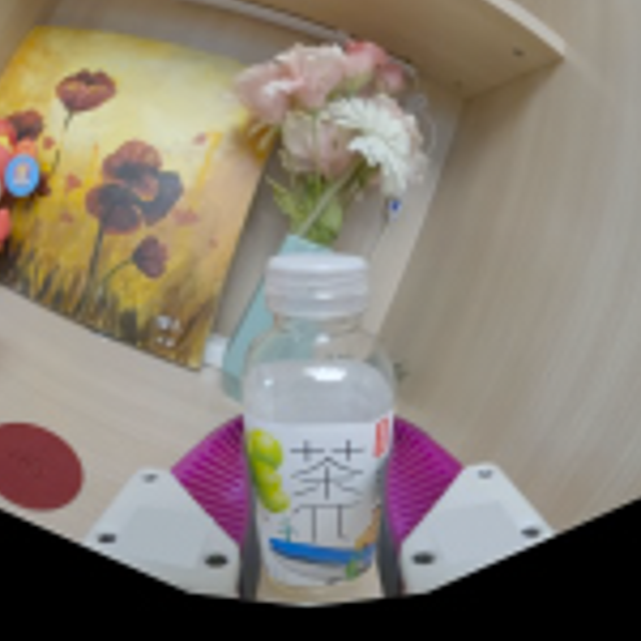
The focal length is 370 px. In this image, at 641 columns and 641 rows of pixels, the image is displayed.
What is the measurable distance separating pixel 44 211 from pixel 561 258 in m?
0.575

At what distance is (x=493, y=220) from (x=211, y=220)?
0.323 m

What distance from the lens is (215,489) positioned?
0.100 metres

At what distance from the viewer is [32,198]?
1.208 ft

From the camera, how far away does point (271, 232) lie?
50.9 cm

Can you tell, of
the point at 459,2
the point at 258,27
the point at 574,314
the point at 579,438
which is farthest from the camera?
the point at 258,27

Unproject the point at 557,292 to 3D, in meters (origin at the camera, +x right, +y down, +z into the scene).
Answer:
(0.184, -0.015, 0.248)

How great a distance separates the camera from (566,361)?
0.223 meters

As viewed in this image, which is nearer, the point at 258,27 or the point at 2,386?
the point at 2,386

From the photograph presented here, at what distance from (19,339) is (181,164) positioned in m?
0.291

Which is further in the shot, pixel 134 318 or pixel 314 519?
pixel 134 318

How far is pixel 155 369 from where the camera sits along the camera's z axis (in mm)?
416

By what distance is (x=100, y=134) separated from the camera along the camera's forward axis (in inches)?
14.94

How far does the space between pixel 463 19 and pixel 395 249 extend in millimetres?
346

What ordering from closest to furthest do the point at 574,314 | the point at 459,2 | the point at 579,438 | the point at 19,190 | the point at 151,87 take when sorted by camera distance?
the point at 579,438 → the point at 574,314 → the point at 459,2 → the point at 19,190 → the point at 151,87

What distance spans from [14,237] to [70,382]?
244 mm

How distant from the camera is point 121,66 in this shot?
0.371 meters

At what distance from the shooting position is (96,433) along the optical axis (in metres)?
0.268

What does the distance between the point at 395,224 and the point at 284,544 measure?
1.606 feet

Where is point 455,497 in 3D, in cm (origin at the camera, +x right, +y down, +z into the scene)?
(3.8, 5.1, 9.2)

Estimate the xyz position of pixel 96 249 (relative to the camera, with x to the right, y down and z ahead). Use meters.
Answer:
(-0.277, -0.079, 0.397)

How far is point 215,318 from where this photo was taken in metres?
0.514
